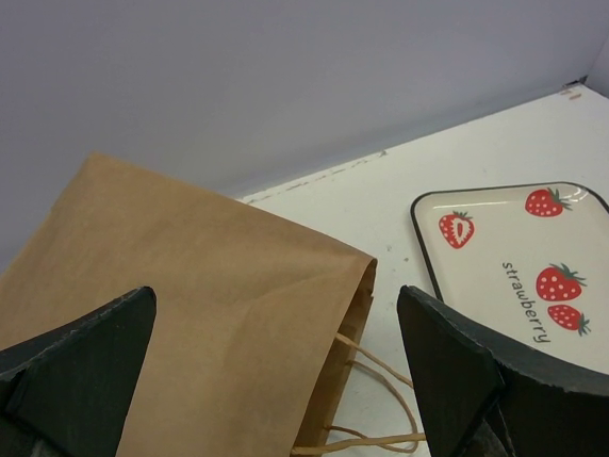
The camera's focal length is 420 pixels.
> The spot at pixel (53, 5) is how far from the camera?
Looks like 15.8 inches.
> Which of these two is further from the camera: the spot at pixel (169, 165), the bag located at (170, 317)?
The spot at pixel (169, 165) is farther.
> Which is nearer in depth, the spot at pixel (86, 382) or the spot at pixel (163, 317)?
Closer: the spot at pixel (86, 382)
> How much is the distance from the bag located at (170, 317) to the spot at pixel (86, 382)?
It comes to 8.9 inches.
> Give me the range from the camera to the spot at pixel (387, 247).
Maybe 21.5 inches.
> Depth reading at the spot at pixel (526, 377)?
That's 2.8 inches.
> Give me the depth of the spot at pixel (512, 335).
I'd estimate 17.8 inches.
